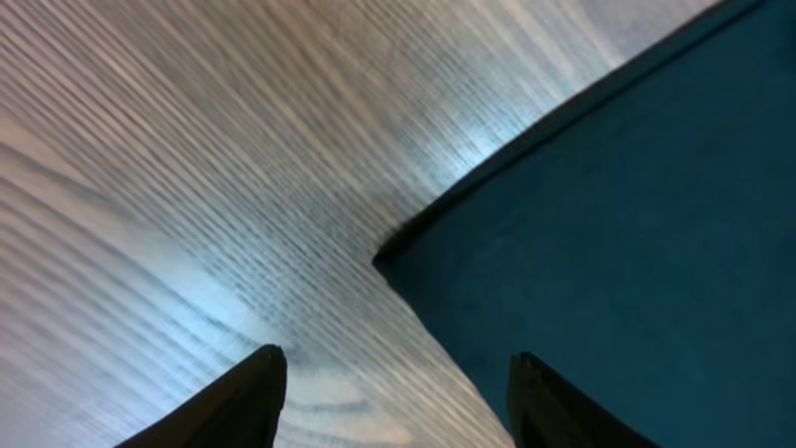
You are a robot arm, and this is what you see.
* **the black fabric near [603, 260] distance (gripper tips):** 10.4 centimeters.
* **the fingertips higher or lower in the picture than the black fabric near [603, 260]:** Lower.
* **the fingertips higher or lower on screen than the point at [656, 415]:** Higher.
